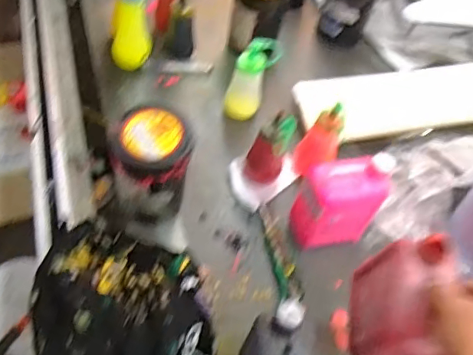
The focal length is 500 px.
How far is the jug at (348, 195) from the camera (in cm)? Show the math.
Endpoints: (294, 200), (386, 199)
True span ≈ 13.2 cm
Span in pixels = √((386 − 294)² + (200 − 199)²) = 92 px
Distance from the camera = focal length × true span ÷ span in pixels = 500 × 13.2 ÷ 92 = 71.7 cm
